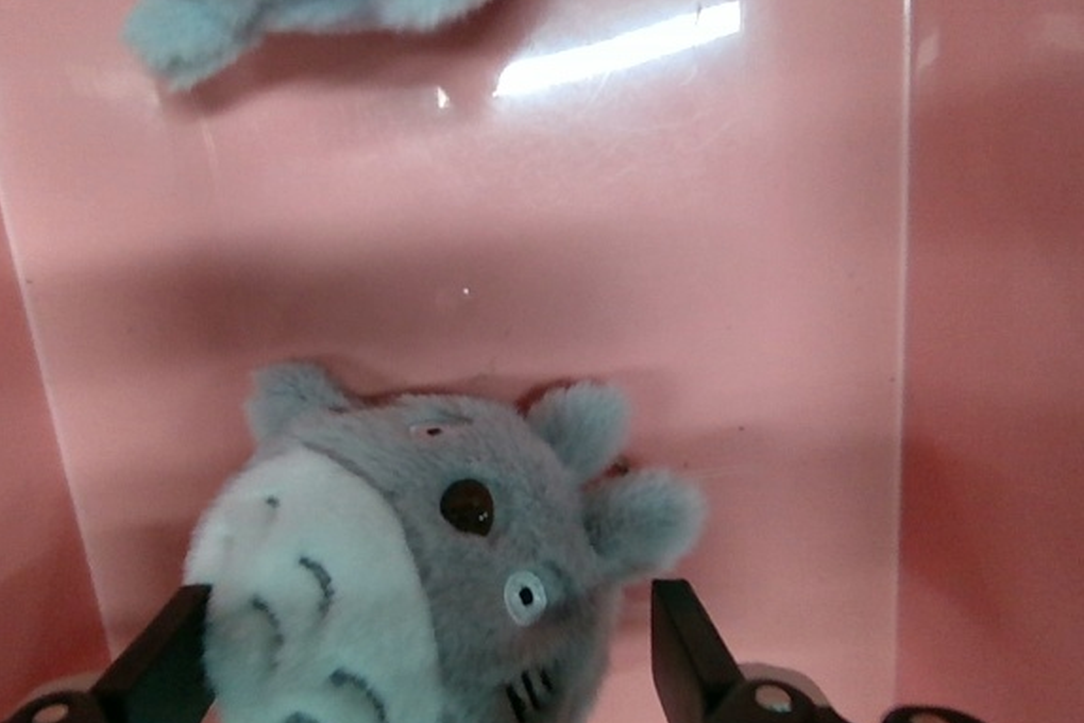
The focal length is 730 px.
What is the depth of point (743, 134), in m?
0.169
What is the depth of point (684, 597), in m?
0.138
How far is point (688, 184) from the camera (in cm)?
17.2
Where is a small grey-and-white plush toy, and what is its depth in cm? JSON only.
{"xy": [414, 561], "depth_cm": 12.5}
